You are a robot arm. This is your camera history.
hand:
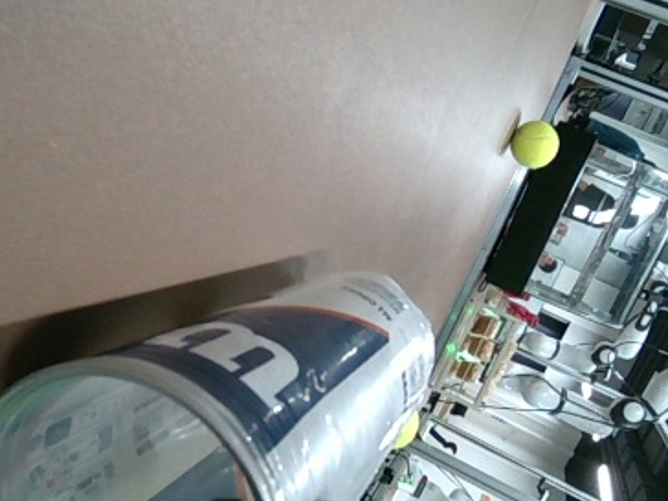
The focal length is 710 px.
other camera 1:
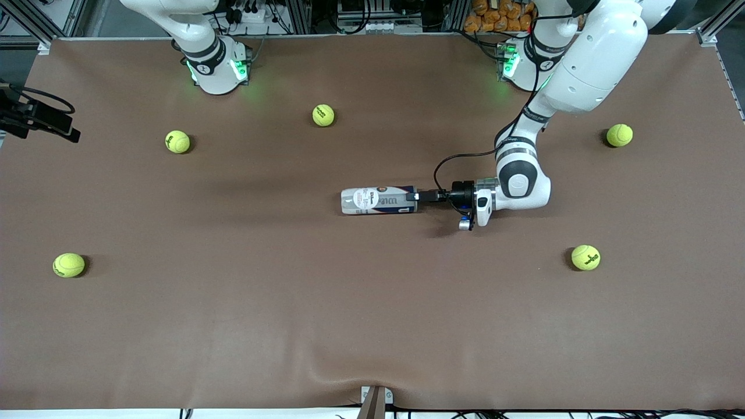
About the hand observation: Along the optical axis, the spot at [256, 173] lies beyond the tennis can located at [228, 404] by 3.4 in.
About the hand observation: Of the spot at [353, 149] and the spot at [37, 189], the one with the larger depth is the spot at [353, 149].
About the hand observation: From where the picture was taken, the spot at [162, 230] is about 7.3 in away.
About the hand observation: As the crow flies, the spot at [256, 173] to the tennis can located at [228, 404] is 4.0 in.
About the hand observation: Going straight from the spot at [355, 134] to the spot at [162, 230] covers 5.6 in.
